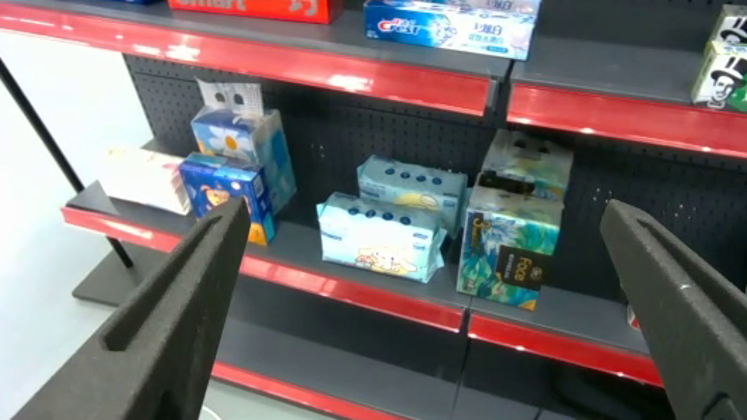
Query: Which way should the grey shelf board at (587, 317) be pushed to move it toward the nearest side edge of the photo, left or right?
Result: right
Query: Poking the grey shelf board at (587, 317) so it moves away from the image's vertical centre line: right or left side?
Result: left
